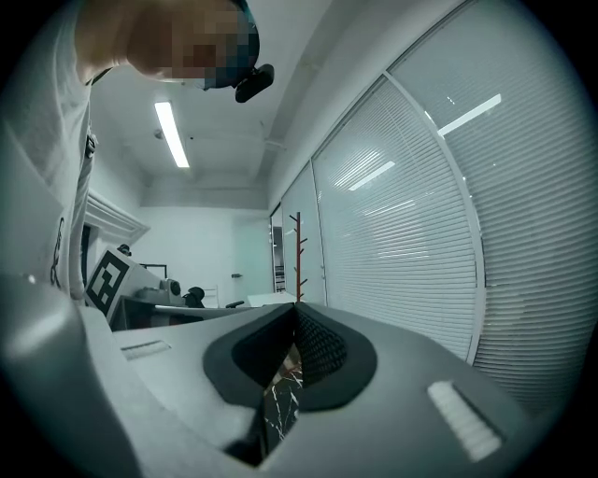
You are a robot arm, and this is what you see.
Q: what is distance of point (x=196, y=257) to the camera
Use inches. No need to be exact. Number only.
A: 103
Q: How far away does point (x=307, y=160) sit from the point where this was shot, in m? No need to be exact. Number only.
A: 1.67
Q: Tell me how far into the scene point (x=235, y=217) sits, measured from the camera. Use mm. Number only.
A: 3016
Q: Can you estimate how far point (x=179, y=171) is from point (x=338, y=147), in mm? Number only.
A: 3456
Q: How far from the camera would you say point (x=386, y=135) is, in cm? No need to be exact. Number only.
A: 73
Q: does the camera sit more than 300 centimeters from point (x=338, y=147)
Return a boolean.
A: False
